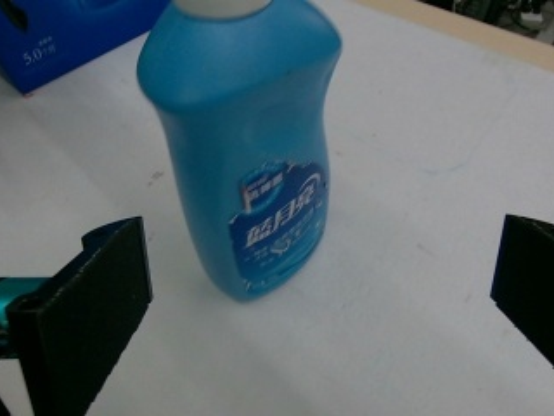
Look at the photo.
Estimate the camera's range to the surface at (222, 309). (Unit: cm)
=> 23.9 cm
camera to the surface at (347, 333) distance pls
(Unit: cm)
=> 22.8 cm
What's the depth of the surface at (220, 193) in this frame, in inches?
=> 6.4 in
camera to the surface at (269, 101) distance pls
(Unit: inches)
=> 5.7 in
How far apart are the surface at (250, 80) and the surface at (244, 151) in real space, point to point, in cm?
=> 3.0 cm
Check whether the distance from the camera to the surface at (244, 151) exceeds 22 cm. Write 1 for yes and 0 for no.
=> 0
